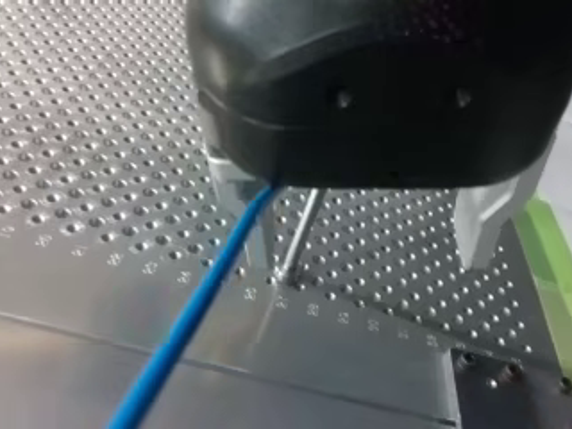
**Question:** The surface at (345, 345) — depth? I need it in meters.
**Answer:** 0.319 m

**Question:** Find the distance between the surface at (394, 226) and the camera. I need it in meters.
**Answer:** 0.420 m

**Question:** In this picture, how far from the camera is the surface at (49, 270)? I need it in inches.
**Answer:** 12.0 in

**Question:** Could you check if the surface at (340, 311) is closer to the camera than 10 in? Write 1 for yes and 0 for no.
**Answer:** 0

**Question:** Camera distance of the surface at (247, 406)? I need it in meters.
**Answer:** 0.274 m

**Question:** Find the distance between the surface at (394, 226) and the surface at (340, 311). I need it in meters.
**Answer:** 0.110 m

